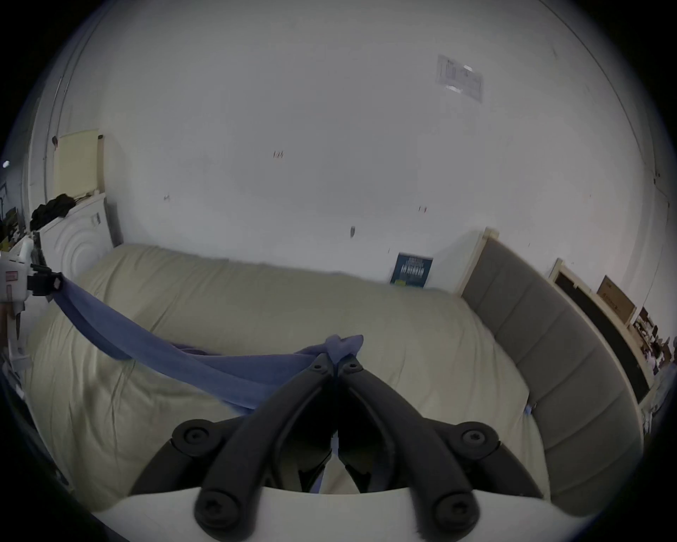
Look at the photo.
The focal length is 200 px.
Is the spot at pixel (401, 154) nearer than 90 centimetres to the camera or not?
Yes.
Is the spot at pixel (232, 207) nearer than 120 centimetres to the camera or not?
Yes.
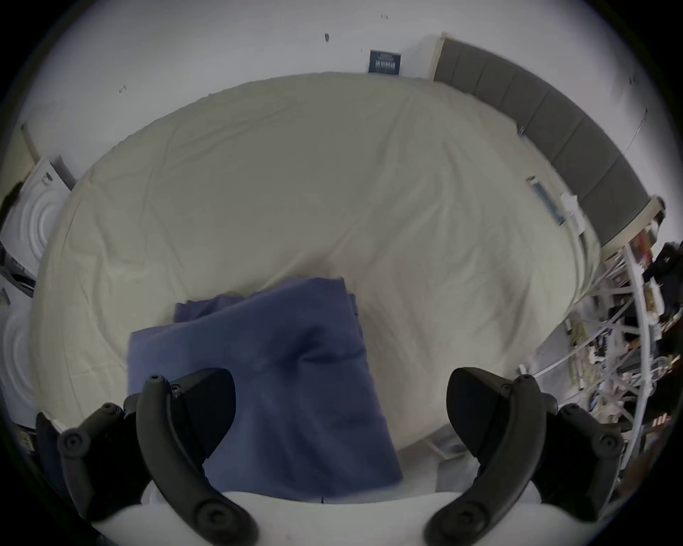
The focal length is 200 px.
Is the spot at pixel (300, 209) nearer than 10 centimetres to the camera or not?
No.
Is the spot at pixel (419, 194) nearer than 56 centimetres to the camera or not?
Yes.
